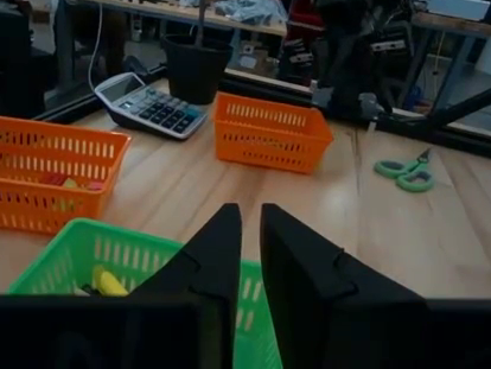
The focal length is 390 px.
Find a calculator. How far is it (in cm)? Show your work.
Pixel: (145, 109)
Edges: (99, 84), (191, 134)
Size in the image = √((191 − 99)² + (134 − 84)²) = 105 px
Actual size ≈ 14.8 cm
Distance from the camera = focal length × actual size ÷ size in the image = 390 × 14.8 ÷ 105 = 55.0 cm
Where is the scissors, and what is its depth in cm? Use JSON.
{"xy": [414, 179], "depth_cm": 53.4}
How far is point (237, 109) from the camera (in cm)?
56.6
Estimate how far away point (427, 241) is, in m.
0.41
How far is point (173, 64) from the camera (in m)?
0.65
